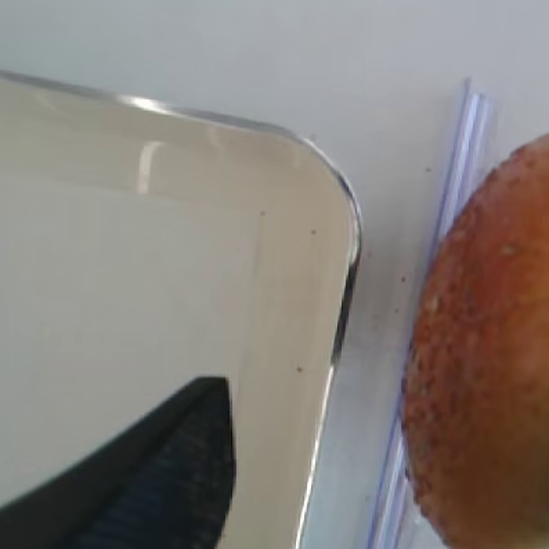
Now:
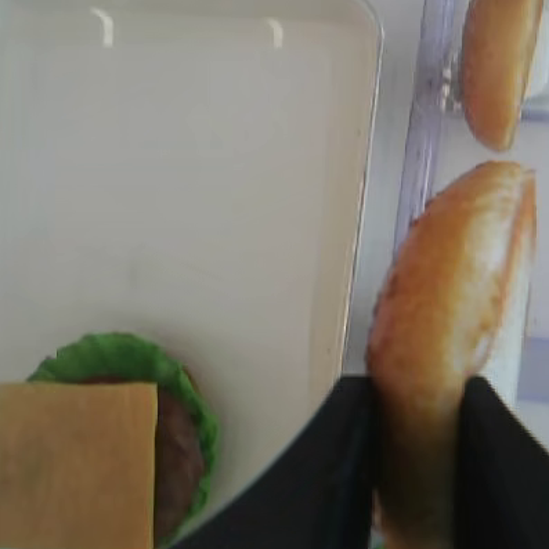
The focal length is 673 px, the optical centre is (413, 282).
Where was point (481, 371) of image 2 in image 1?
moved
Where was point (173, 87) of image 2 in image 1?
out of view
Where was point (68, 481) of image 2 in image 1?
out of view
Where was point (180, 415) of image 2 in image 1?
out of view
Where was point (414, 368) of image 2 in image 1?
moved
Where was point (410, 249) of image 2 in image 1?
moved
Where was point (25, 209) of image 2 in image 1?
out of view
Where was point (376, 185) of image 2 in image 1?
[324, 464]
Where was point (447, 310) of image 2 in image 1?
moved
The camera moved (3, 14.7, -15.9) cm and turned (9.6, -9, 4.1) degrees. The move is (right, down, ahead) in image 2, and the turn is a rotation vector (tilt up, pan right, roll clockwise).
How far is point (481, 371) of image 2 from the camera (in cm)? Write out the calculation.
Same point in image 1: it moved, so can't triangulate
Depth ≈ 11.7 cm
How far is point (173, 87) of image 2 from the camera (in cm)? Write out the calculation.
Same point in image 1: out of view, so can't triangulate
Depth ≈ 38.1 cm
